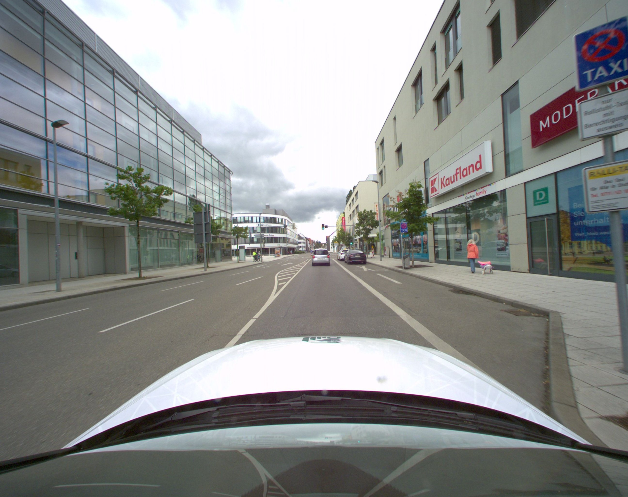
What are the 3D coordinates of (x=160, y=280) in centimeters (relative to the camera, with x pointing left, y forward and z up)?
(986, 1472, -209)

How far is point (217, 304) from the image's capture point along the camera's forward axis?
665 cm

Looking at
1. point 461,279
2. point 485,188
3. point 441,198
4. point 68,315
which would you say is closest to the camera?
point 68,315

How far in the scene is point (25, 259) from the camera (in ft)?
42.9

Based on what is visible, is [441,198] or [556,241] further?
[441,198]

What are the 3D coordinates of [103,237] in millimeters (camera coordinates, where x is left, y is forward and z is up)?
(18083, 19791, 797)

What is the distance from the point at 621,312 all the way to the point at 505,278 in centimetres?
441

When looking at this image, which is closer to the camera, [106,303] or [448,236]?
[106,303]

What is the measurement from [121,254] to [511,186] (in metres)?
26.9

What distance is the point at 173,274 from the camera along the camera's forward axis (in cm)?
1803

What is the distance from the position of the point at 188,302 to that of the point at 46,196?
1494 cm

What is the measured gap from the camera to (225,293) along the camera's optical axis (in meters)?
8.42

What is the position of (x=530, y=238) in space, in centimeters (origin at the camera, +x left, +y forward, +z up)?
(-851, 941, 36)

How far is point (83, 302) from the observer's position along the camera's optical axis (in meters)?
8.61

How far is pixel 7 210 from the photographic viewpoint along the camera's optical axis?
12747 millimetres

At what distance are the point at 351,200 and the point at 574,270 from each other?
57868mm

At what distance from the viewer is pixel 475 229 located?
53.7ft

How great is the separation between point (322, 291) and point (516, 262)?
8.67 meters

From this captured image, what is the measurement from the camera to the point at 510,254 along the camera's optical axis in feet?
34.0

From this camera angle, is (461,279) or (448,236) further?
(448,236)

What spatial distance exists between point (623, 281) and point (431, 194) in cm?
1135

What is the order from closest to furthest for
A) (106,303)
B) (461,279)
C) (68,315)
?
(68,315) < (106,303) < (461,279)

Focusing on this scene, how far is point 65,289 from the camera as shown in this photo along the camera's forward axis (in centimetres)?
1137
